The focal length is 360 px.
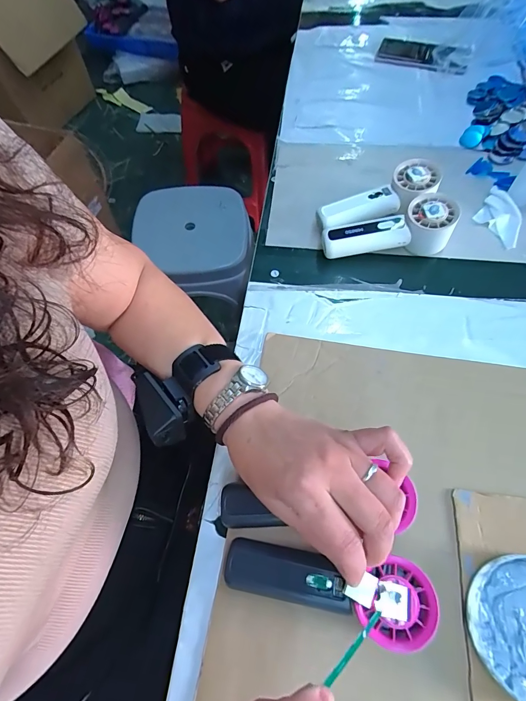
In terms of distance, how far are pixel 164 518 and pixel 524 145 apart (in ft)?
2.337

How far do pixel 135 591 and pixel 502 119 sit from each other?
81.9 centimetres

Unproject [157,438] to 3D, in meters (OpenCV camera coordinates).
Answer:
(-0.087, 0.072, 0.295)

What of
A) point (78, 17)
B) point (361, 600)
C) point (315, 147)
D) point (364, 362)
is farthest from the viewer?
point (78, 17)

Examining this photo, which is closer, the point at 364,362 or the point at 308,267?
the point at 364,362

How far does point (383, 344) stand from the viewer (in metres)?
0.405

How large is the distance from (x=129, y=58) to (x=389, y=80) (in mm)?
1872

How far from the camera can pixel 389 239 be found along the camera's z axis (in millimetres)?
443

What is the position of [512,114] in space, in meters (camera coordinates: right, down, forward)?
(0.387, -0.365, 0.557)

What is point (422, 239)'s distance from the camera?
43.8 cm

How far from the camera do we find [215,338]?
335 mm

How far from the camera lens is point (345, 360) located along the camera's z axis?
39.7cm

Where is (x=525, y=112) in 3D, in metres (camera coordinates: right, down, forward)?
(0.401, -0.364, 0.551)

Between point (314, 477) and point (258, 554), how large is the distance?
11.0 cm

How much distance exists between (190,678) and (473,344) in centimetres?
41.2

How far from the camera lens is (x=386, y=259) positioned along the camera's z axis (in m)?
0.464

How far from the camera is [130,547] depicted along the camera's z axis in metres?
0.376

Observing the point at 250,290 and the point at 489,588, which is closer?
the point at 489,588

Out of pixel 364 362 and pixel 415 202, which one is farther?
pixel 415 202

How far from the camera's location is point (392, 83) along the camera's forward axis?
0.626 meters

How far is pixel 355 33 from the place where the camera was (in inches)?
28.36

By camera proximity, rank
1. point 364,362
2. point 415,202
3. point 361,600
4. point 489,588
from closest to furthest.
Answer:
point 361,600 → point 489,588 → point 364,362 → point 415,202

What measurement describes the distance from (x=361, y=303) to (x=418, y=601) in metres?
0.298
